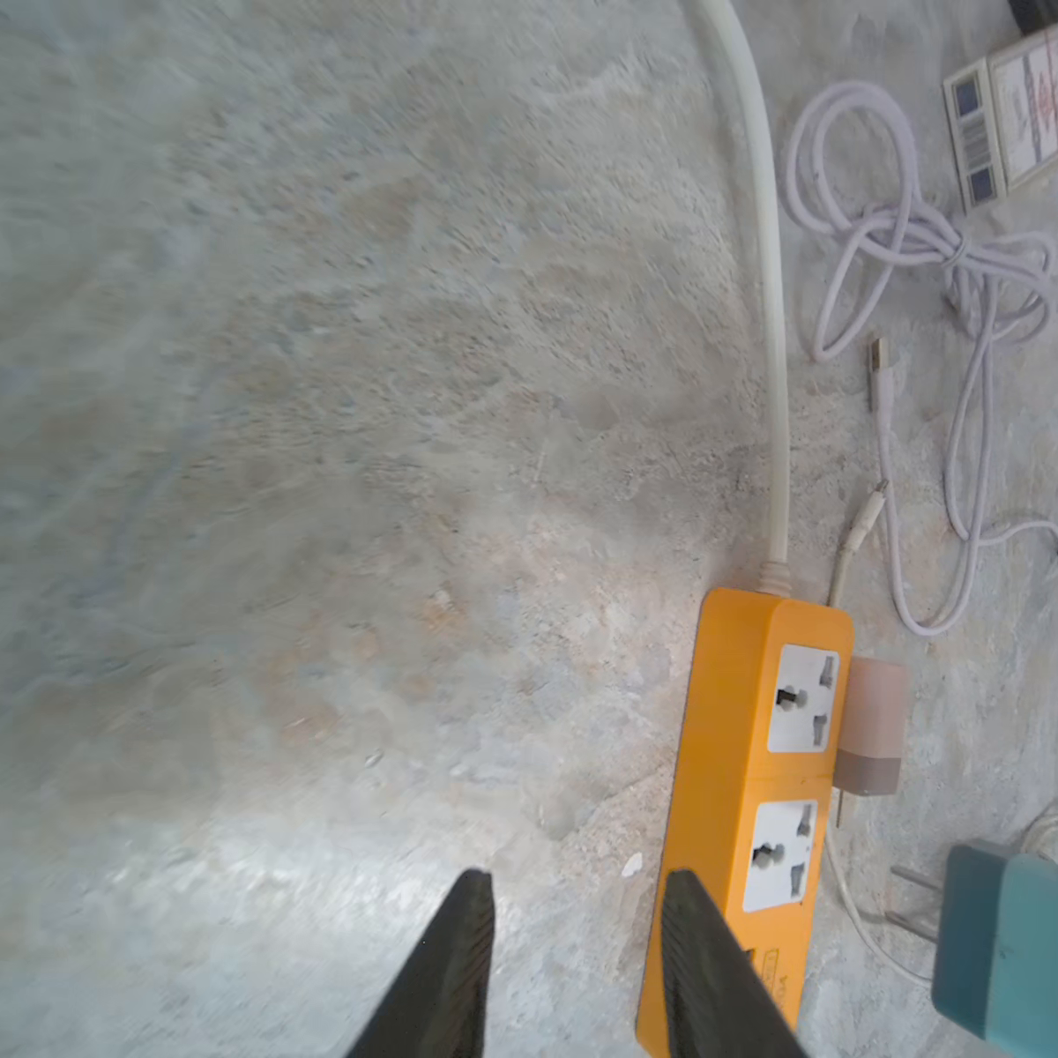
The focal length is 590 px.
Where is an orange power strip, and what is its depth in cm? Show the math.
Location: (772, 651)
Opposite edges: (669, 819), (821, 842)
Apparent span = √((821 − 669)² + (842 − 819)²) = 154 px
Actual span ≈ 5.2 cm
Distance from the camera = focal length × actual span / apparent span = 590 × 5.2 / 154 = 19.9 cm
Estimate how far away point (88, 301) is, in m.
0.112
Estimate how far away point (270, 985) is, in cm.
13.6
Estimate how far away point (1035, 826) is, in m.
0.373
